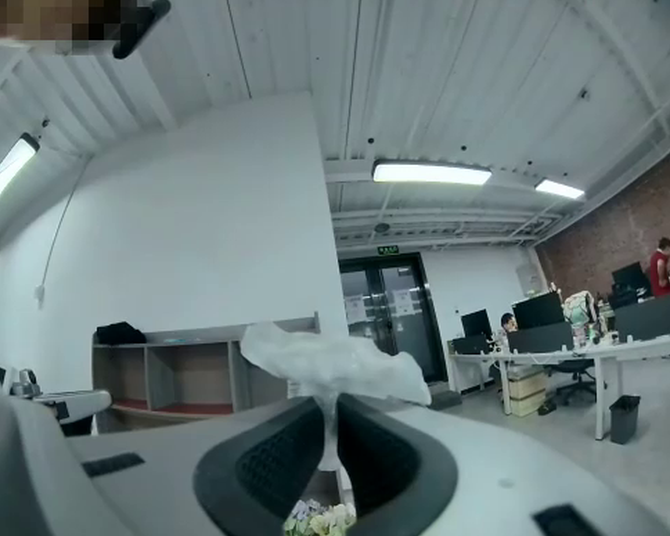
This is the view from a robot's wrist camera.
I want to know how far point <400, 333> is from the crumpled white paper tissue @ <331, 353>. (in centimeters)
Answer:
357
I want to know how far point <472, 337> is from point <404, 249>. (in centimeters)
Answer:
188
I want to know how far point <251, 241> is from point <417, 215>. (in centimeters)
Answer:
251
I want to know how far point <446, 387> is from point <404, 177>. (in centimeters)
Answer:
326
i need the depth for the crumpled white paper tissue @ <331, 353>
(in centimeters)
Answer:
10
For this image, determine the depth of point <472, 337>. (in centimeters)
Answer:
252
